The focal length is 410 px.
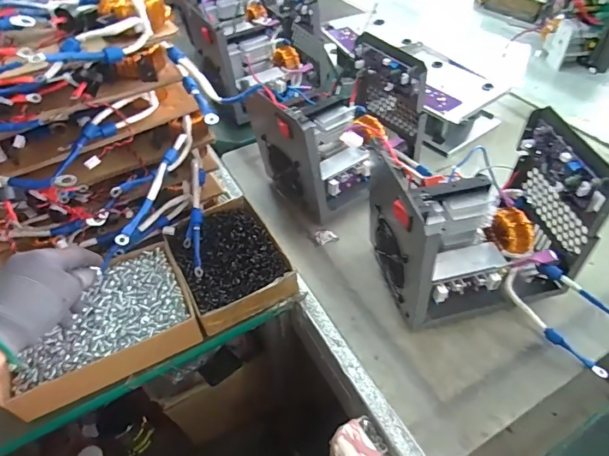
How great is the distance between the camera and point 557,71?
905mm

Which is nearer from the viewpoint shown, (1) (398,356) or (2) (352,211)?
(1) (398,356)

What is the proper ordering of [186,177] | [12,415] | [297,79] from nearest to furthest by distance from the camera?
[12,415]
[186,177]
[297,79]

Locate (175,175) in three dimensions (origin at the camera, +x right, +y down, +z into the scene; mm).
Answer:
(-178, -72, 575)

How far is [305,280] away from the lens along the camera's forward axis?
56.0 cm

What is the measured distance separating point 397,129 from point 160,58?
383 mm

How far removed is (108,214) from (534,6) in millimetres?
1111

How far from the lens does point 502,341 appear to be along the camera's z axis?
491 millimetres

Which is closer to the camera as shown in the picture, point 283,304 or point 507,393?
point 507,393

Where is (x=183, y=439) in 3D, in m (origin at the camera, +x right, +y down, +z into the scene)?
(-0.299, 0.522, 1.021)

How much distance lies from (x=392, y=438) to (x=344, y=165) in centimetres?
36.8

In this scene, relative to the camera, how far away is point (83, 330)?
48.4 centimetres

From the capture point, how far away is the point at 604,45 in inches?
33.57

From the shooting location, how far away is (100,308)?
0.51m

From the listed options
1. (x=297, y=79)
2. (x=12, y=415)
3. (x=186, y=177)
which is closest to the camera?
(x=12, y=415)

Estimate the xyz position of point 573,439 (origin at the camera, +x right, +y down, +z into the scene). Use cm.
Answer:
(27.1, 21.4, 41.9)

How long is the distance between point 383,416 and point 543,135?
0.36 m

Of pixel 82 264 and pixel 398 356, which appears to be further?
pixel 398 356

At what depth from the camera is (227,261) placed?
55.6 centimetres

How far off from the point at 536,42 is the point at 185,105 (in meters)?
0.85

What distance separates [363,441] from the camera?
440 millimetres

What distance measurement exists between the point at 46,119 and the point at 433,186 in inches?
17.02

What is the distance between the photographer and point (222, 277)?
1.779 feet
